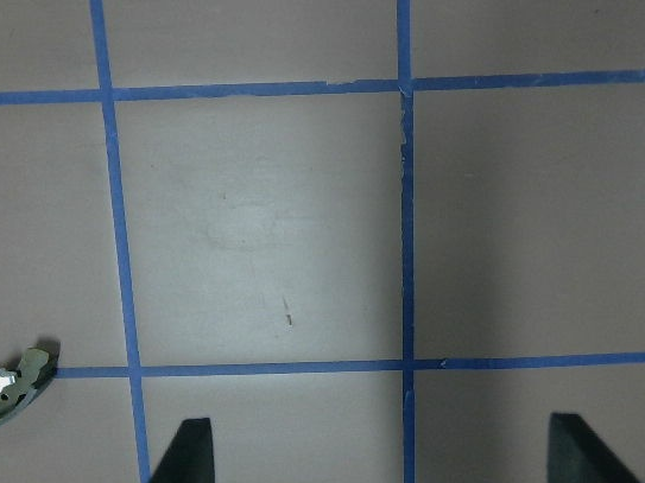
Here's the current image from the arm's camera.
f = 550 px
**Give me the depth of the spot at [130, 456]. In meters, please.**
0.513 m

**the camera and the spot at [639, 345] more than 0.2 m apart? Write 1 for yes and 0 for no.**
1

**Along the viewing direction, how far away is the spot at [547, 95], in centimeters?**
43.4 cm

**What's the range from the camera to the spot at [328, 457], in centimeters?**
50.7 cm

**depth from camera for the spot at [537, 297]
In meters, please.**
0.470 m

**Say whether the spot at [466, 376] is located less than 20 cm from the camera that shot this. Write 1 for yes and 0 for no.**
0

